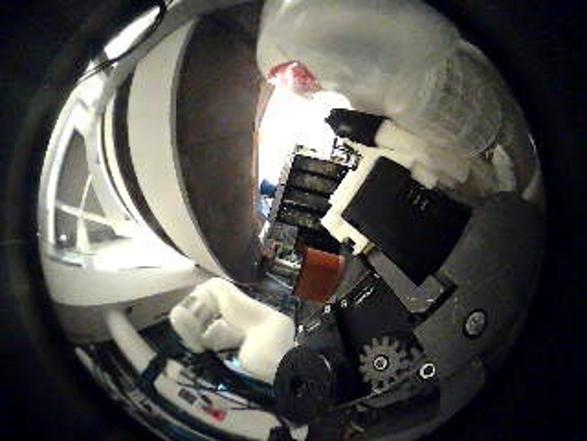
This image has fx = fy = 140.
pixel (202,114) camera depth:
1.14 m
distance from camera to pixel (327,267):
2.61 m
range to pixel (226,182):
2.09 m
